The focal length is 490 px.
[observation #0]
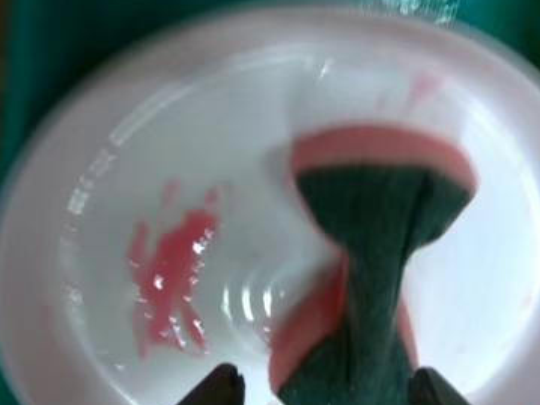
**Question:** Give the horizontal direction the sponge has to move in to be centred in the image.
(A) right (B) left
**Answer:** (B)

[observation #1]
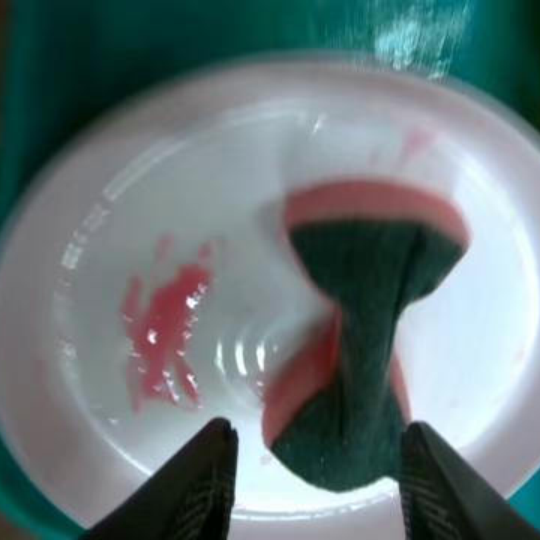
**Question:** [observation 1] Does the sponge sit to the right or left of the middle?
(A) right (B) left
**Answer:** (A)

